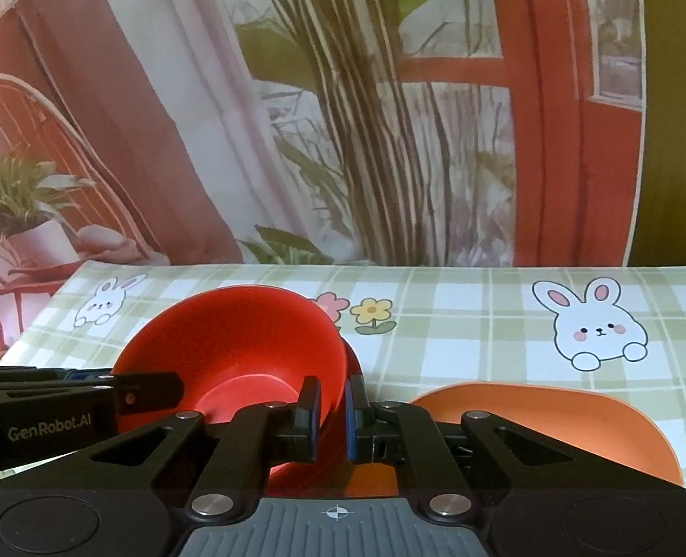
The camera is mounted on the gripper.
straight-line distance the point at column 106, row 81 to the red bowl at column 243, row 341 = 0.28 meters
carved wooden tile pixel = Not in view
